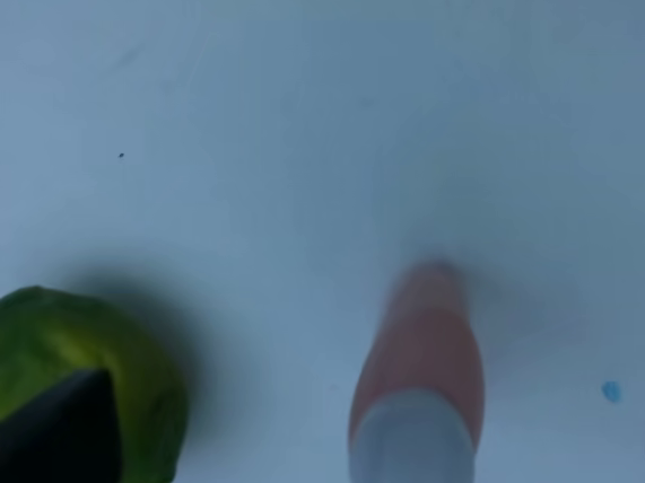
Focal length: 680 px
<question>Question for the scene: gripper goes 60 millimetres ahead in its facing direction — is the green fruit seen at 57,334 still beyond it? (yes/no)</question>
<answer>yes</answer>
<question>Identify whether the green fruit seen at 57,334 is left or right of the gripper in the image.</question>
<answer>left</answer>
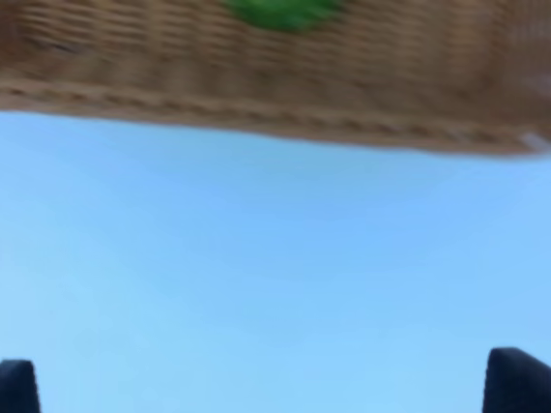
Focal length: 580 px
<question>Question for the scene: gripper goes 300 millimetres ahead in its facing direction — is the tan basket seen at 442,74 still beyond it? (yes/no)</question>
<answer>no</answer>
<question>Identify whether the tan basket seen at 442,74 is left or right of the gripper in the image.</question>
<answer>right</answer>
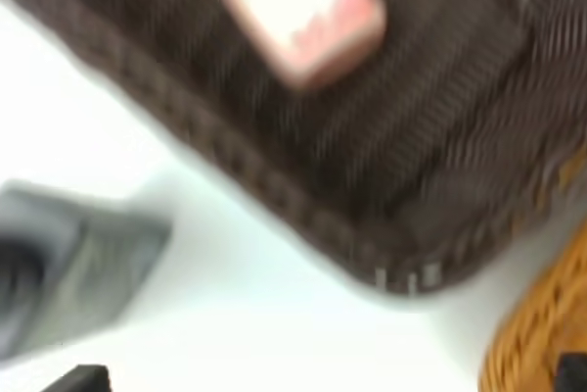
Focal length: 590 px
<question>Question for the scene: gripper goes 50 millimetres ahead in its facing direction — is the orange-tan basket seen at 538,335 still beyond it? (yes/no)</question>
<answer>yes</answer>
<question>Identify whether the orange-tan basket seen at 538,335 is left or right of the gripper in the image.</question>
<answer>right</answer>
